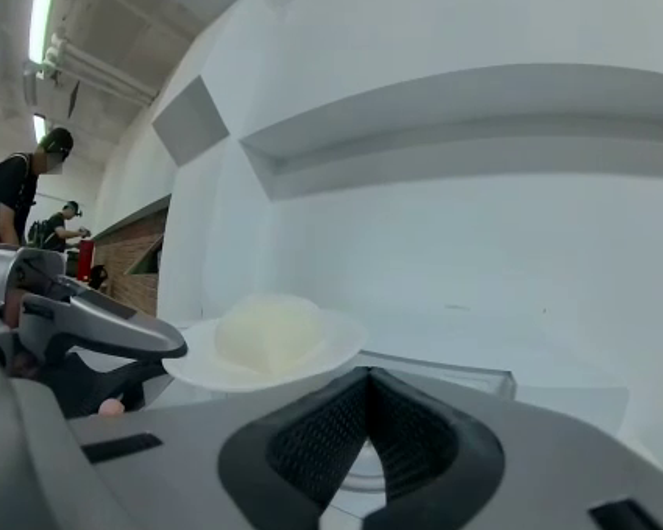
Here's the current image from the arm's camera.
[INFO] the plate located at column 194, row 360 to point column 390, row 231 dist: 18.0 inches
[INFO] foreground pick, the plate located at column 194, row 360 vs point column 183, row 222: the plate located at column 194, row 360
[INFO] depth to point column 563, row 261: 12.2 inches
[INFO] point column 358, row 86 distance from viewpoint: 16.5 inches
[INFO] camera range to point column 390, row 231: 20.4 inches
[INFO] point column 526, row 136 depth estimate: 13.8 inches
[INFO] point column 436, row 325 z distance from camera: 17.5 inches
